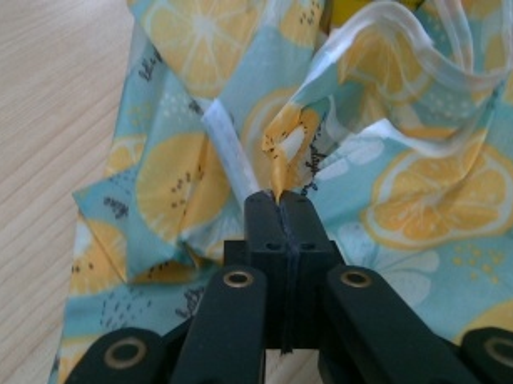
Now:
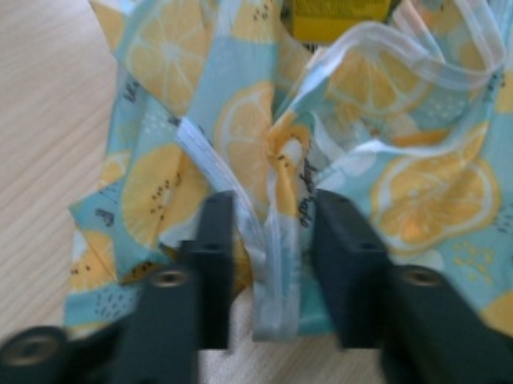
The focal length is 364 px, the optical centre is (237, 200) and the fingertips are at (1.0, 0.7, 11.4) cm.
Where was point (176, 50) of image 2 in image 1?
[210, 27]
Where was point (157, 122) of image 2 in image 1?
[177, 105]
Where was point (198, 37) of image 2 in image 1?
[238, 20]
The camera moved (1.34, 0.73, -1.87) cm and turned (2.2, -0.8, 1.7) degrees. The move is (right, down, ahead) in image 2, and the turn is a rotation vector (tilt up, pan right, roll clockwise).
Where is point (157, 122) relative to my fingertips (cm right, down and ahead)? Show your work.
Same point in image 1: (177, 105)
Lens distortion: small
With the camera's turn undone = (177, 105) rotated by (-2.2, 0.8, -1.7) degrees = (180, 122)
Parallax in x = 180 − 157 = 23 px
Pixels from centre = 180 − 237 = -57 px
Depth = (focal length × move right − pixels from centre × move ahead) ÷ parallax = (364 × 1.34 − (-57) × (-1.87)) ÷ 23 = (487.76 − 106.59) ÷ 23 = 381.17 ÷ 23 = 16.6 cm
Right of the camera = (x − centre x) × depth ÷ focal length = (157 − 237) × 16.6 ÷ 364 = -3.6 cm
Down from the camera = (y − centre y) × depth ÷ focal length = (122 − 200) × 16.6 ÷ 364 = -3.6 cm
From the fingertips = (right, down, depth) − fingertips = (-3.6, -3.6, 16.6) − (1.0, 0.7, 11.4) = (-4.6, -4.3, 5.2) cm
Between the fingers? no
